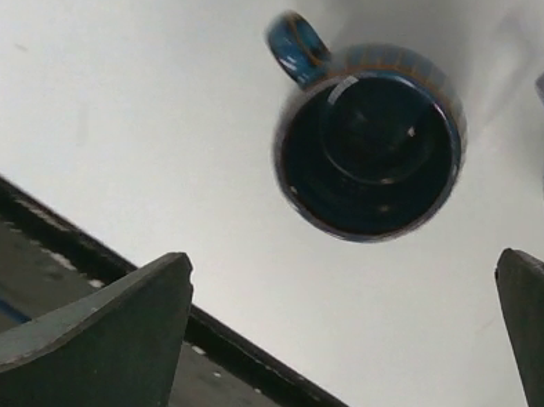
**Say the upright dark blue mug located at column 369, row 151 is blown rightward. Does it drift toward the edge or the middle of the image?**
the edge

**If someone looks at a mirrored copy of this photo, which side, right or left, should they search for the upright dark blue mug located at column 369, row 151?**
left

